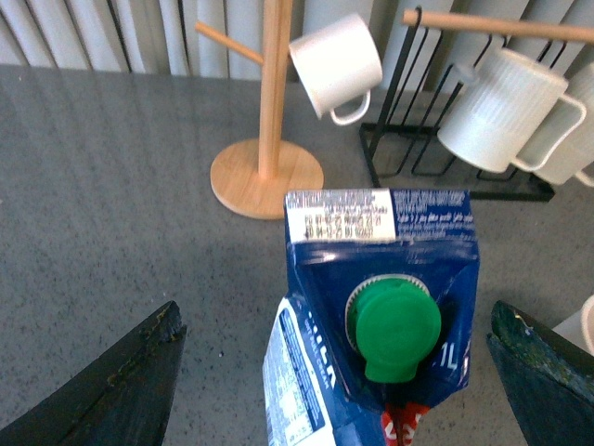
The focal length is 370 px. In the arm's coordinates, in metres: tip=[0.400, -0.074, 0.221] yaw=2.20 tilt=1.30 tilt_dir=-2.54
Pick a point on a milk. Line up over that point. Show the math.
Milk: pixel (380, 307)
Spot straight below the gripper: (316, 343)
Gap right in the picture ≈ 0.020 m
Gap up in the picture ≈ 0.010 m
Picture right, in the arm's axes = (cos(yaw), sin(yaw)) = (cos(2.20), sin(2.20)) = (-0.589, 0.808)
Picture up, in the arm's axes = (-sin(yaw), cos(yaw)) = (-0.808, -0.589)
Move = gap right × picture right + gap up × picture up = 0.020 × (-0.589, 0.808) + 0.010 × (-0.808, -0.589) = (-0.020, 0.010) m
Goal = tip + move = (0.400, -0.074) + (-0.020, 0.010) = (0.380, -0.064) m
Distance to move = √((-0.020)² + 0.010²) = 0.022 m
Lined up already (within 0.02 m)? 0.022 ≥ 0.02, so no
